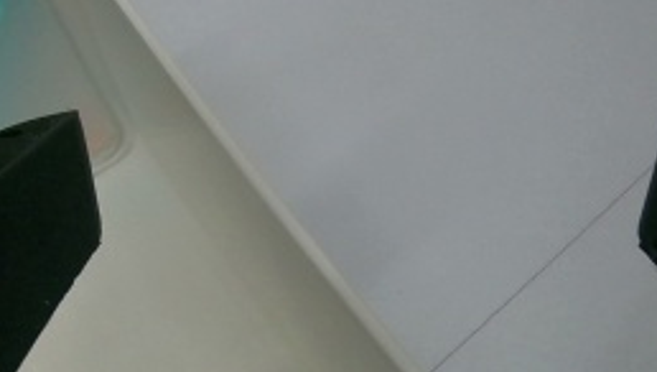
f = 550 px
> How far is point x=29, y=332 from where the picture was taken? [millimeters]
73 mm
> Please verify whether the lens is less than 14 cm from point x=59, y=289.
Yes
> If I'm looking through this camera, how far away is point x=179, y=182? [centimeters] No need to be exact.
23 cm
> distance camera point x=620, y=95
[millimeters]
274 mm
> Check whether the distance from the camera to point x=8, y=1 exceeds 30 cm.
No
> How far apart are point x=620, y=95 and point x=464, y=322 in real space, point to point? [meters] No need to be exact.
0.15 m
